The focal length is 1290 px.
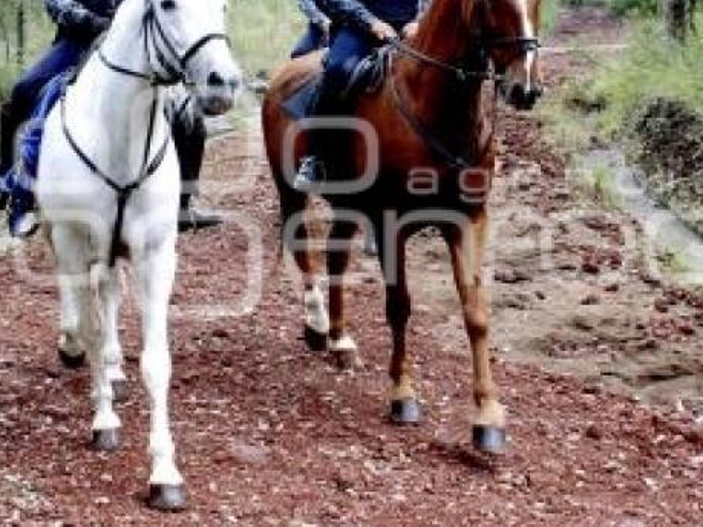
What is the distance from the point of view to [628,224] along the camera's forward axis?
1162 cm

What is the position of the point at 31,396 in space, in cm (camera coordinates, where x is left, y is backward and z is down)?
(168, -695, 69)

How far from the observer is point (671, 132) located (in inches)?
562

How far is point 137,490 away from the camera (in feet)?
18.5

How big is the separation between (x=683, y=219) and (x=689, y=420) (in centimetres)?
468

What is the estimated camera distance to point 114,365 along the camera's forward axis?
6.57 metres

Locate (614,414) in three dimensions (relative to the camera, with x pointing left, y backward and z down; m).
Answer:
(-1.46, -7.08, 0.84)

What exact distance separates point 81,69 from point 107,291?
108 centimetres

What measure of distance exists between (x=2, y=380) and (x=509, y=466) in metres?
2.84

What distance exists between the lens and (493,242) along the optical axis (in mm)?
10875

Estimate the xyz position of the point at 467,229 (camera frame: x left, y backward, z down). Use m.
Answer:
(-0.58, -6.42, -0.17)

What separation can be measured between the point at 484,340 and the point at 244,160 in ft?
29.3

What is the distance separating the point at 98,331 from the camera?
6.31 metres

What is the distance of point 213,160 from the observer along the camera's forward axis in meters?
15.1

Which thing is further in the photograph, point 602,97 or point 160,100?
point 602,97

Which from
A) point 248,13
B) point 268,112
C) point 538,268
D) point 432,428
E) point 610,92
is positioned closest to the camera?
point 432,428

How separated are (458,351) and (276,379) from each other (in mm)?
1338

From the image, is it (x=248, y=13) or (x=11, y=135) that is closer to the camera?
(x=11, y=135)

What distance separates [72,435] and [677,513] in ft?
9.47

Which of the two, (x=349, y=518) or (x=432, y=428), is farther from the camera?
(x=432, y=428)

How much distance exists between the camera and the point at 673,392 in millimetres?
7631

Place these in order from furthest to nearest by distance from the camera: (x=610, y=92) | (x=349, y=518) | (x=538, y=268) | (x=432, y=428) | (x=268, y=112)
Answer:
(x=610, y=92), (x=538, y=268), (x=268, y=112), (x=432, y=428), (x=349, y=518)

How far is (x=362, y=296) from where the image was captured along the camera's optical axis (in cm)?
944
